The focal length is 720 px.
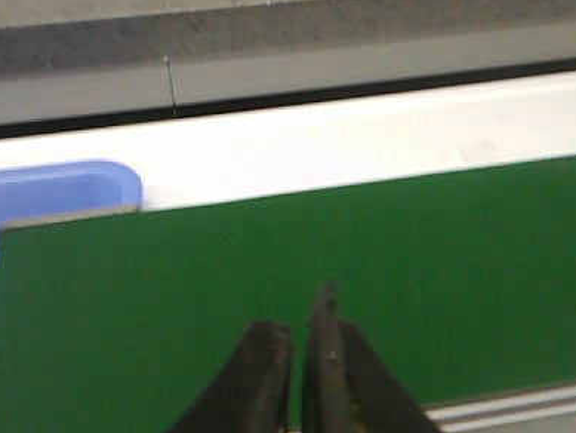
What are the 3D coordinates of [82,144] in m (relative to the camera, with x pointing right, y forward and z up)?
(-0.161, 0.574, 0.056)

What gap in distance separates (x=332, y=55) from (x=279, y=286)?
0.267 metres

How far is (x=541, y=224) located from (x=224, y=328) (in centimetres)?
18.0

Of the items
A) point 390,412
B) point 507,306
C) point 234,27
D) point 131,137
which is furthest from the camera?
point 131,137

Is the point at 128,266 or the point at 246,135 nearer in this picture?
the point at 128,266

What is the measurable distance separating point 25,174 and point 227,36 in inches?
6.99

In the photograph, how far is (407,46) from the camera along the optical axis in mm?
582

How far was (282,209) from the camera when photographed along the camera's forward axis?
410mm

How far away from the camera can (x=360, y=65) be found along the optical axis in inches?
23.12

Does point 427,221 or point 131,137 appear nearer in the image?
point 427,221

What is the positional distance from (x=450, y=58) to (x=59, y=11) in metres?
0.308

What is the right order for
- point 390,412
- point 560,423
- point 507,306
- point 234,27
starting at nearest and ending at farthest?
point 390,412 → point 507,306 → point 560,423 → point 234,27

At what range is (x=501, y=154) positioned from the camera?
545 mm

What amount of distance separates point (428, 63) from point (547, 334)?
313 millimetres

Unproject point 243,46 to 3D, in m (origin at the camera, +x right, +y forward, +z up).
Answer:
(-0.034, 0.558, 0.131)

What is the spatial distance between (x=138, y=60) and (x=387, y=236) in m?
0.265

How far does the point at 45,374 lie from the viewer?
0.336 meters

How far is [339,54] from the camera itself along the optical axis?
1.890 ft

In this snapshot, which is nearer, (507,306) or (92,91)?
(507,306)

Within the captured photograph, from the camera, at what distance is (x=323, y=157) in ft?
1.808

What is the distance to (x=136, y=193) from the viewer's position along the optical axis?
483mm

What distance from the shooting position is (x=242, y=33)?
1.804 feet

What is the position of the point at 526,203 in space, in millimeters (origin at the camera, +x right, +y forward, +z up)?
(134, 405, 7)
